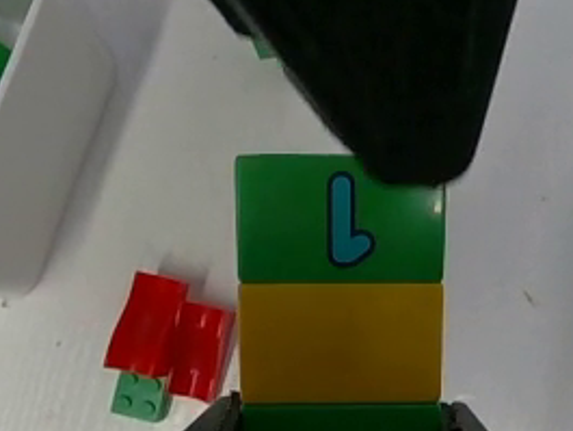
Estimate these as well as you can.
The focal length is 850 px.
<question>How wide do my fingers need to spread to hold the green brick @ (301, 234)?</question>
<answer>0.019 m</answer>
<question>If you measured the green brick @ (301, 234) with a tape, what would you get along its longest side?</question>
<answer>0.031 m</answer>
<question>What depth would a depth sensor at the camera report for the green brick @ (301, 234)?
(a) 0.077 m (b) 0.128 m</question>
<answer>(b) 0.128 m</answer>
